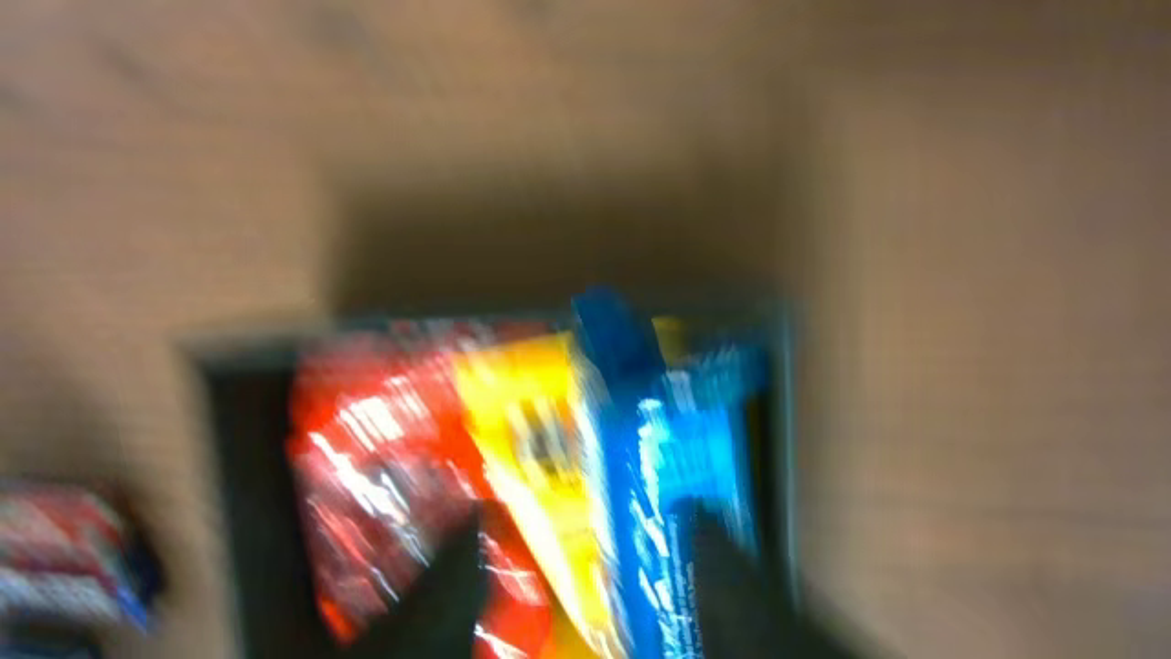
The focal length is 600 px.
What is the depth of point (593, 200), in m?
0.241
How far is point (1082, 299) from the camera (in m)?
0.213
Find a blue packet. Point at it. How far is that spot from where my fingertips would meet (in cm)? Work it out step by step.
Where the fingertips would meet: pixel (578, 545), depth ≈ 9.5 cm
Blue packet: pixel (665, 442), depth ≈ 17.6 cm
Forward = object depth − fingertip depth = 17.6 − 9.5 = 8.1 cm
Right of the fingertips ≈ 2.5 cm
Down from the fingertips ≈ -0.1 cm
Distance = √(forward² + right² + down²) = √(8.1² + 2.5² + (-0.1)²) = 8.5 cm
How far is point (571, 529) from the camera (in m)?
0.207
